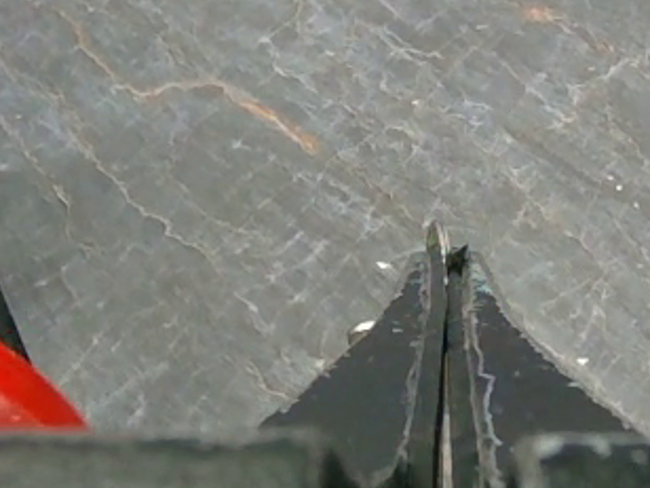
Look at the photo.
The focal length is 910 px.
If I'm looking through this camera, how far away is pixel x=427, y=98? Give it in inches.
19.9 in.
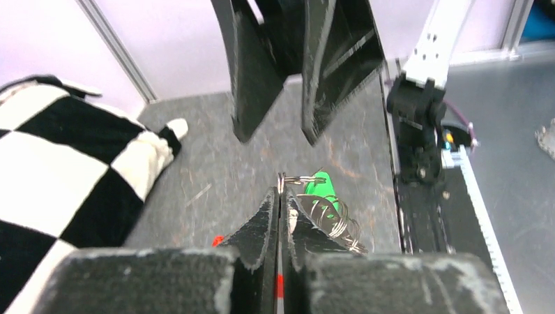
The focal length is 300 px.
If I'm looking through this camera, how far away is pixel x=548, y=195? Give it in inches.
17.5 in.
